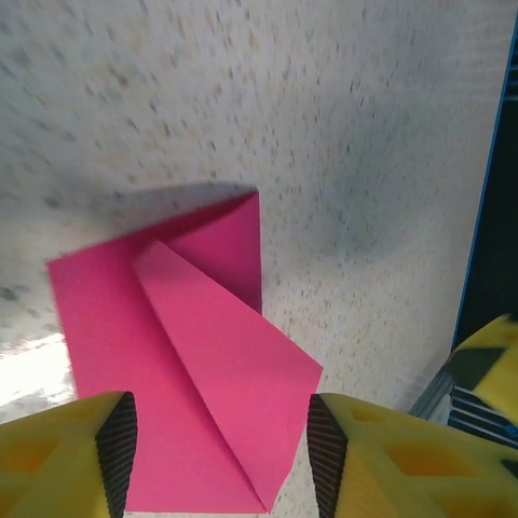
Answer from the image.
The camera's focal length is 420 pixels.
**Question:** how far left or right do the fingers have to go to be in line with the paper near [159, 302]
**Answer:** Left 2.1 cm.

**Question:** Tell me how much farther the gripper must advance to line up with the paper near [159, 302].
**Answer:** 5.3 cm.

